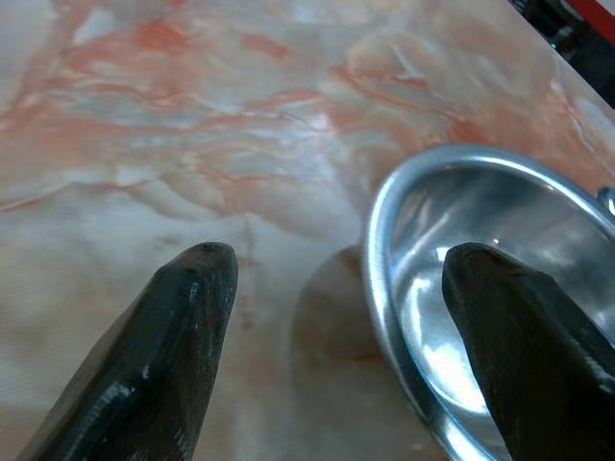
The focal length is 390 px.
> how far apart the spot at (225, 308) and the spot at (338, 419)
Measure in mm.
roughly 57 millimeters
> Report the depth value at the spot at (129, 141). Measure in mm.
roughly 156 millimeters
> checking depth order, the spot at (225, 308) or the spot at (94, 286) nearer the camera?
the spot at (225, 308)
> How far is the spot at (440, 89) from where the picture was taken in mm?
roughly 244 millimeters
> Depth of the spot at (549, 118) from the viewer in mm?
roughly 268 millimeters
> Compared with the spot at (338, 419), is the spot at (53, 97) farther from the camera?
yes
